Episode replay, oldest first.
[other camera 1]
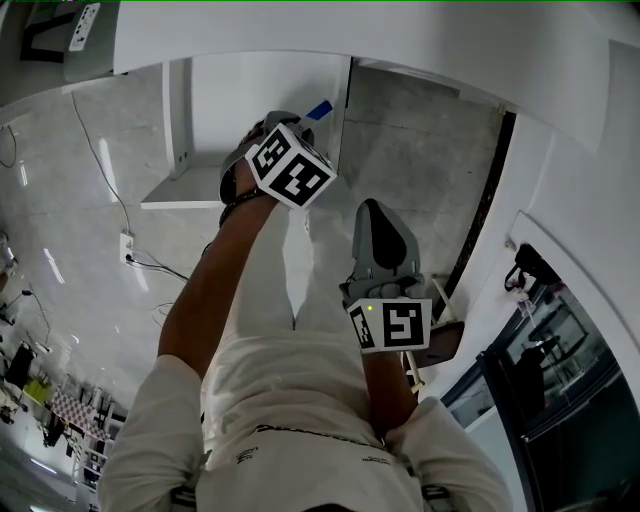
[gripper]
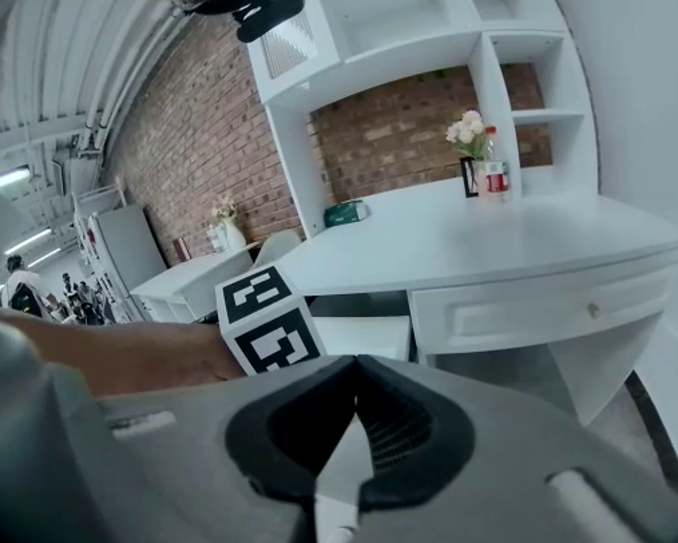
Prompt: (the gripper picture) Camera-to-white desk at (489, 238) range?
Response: The depth is 31.3 centimetres.

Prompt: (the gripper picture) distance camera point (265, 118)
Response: It's about 87.2 centimetres away.

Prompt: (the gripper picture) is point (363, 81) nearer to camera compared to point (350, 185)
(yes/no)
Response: yes

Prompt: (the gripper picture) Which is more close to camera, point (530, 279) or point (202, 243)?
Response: That would be point (530, 279).

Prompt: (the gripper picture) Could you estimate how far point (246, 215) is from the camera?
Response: Roughly 122.2 centimetres.

